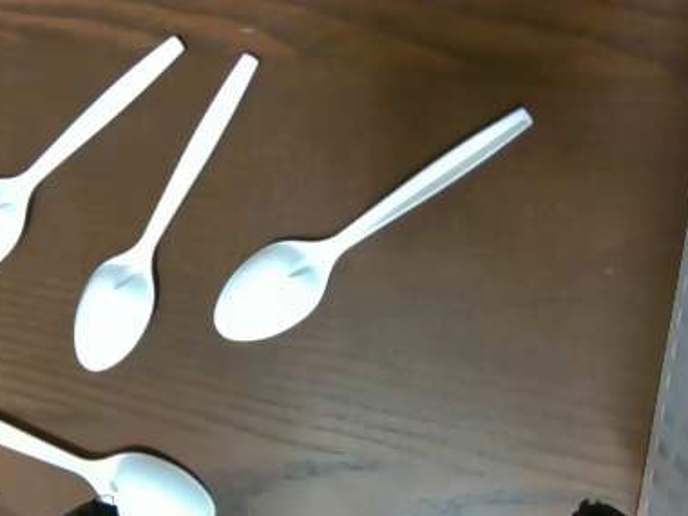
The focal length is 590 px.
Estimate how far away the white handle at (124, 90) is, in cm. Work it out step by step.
True size ≈ 10.1 cm
Endpoints: (27, 180), (179, 40)
Apparent size = √((179 − 27)² + (180 − 40)²) = 207 px
Distance from the camera = focal length × true size ÷ apparent size = 590 × 10.1 ÷ 207 = 28.8 cm
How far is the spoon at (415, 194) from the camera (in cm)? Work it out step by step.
True size ≈ 16.9 cm
Endpoints: (216, 328), (529, 119)
Apparent size = √((529 − 216)² + (328 − 119)²) = 376 px
Distance from the camera = focal length × true size ÷ apparent size = 590 × 16.9 ÷ 376 = 26.5 cm
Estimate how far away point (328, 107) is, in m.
0.265
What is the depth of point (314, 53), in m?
0.264
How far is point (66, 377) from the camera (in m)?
0.295
